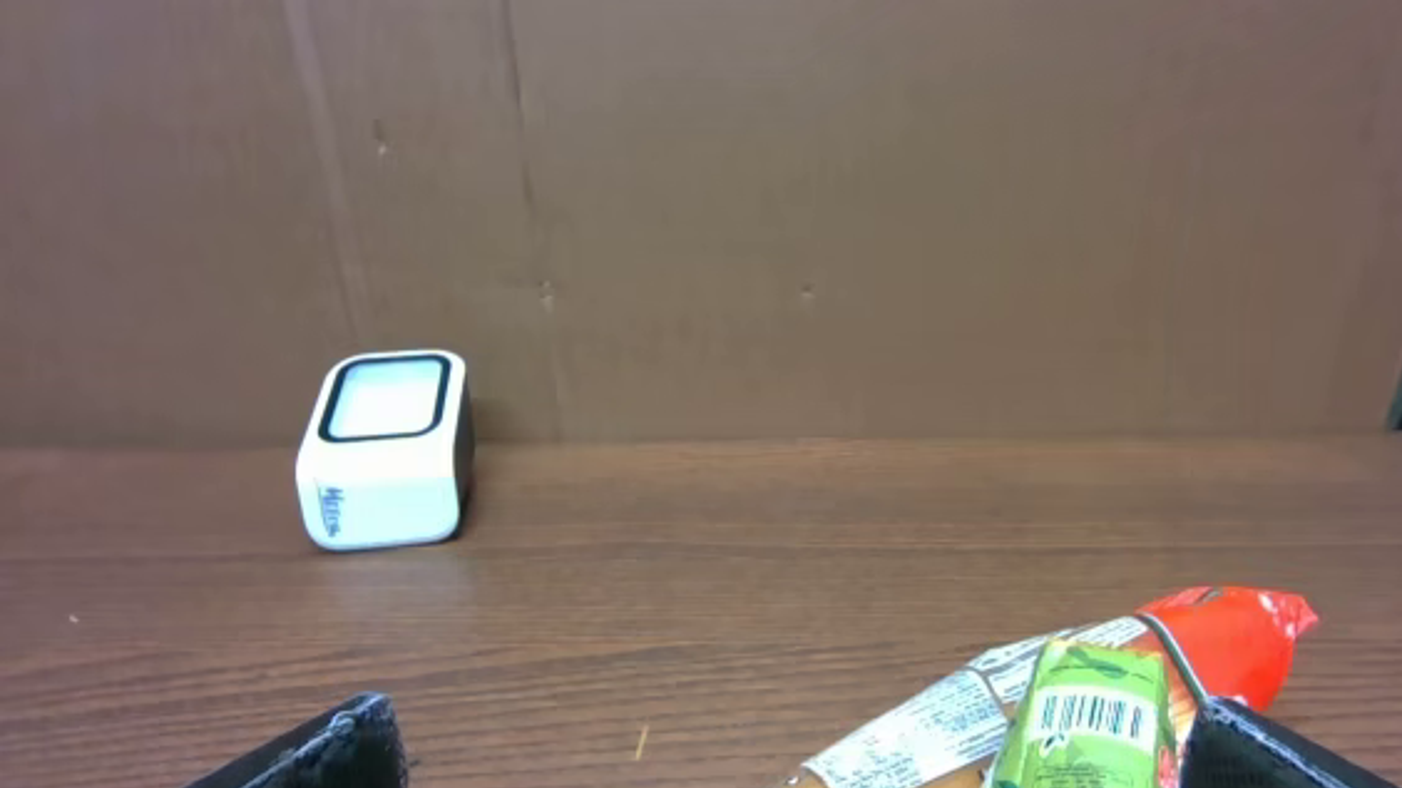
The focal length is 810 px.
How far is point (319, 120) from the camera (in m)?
0.55
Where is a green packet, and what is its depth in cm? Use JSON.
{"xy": [1085, 766], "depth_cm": 22.1}
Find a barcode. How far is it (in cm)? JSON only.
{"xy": [1080, 709], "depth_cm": 24.0}
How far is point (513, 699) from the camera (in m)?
0.37
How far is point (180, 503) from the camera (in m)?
0.55
